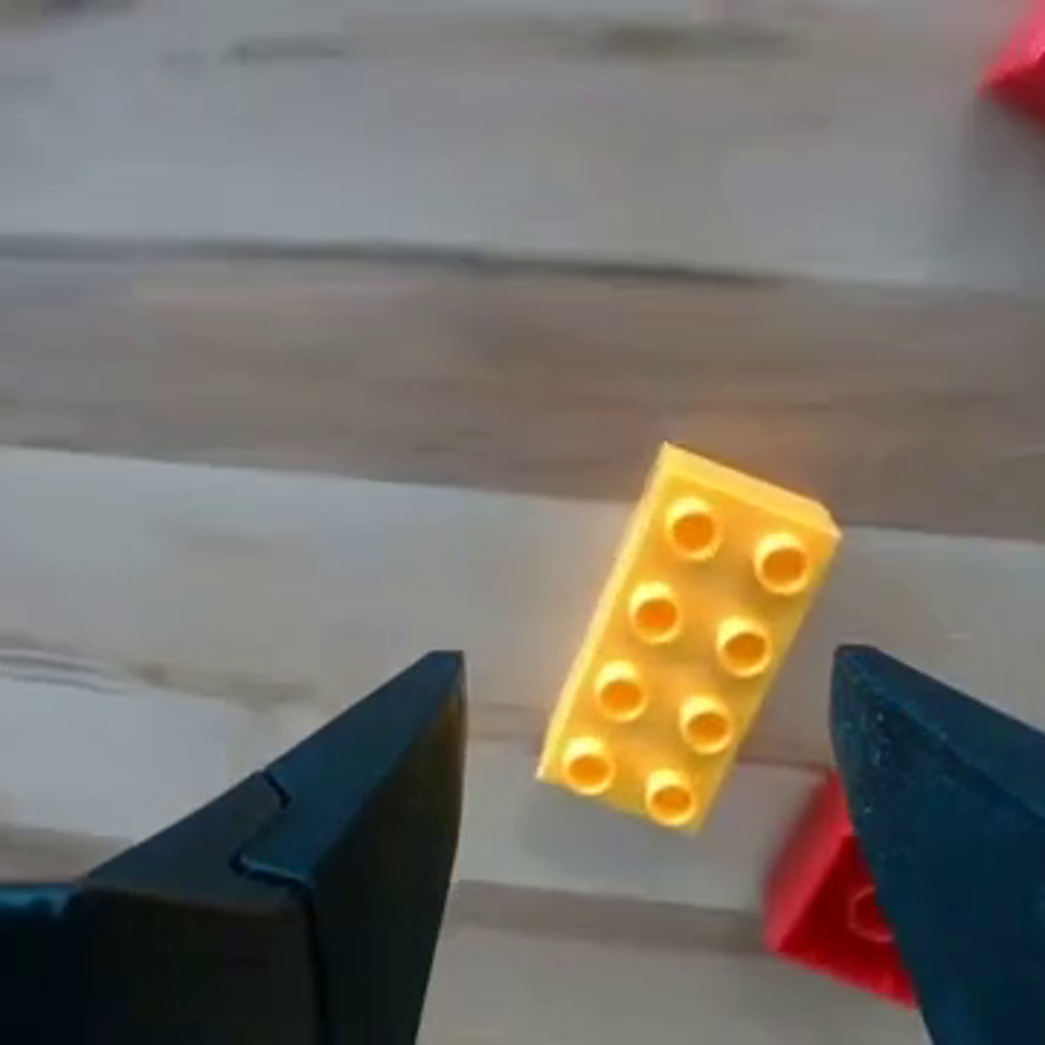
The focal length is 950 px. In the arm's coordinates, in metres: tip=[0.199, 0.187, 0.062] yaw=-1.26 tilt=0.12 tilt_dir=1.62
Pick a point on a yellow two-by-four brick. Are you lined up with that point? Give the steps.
Yellow two-by-four brick: at (730, 547)
Spot straight below the gripper: (667, 537)
Offset right in the picture ≈ 0.010 m
Offset up in the picture ≈ -0.002 m
Picture right, in the arm's axes = (cos(yaw), sin(yaw)) = (cos(-1.26), sin(-1.26)) = (0.306, -0.952)
Picture up, in the arm's axes = (-sin(yaw), cos(yaw)) = (0.952, 0.306)
Move = offset right * picture right + offset up * picture up = 0.010 * (0.306, -0.952) + (-0.002) * (0.952, 0.306) = (0.001, -0.010) m
New position = tip + move = (0.199, 0.187) + (0.001, -0.010) = (0.200, 0.177) m
Length of the move = sqrt(0.001^2 + (-0.010)^2) = 0.010 m
Lined up (within 0.02 m)? 0.010 < 0.02, so yes
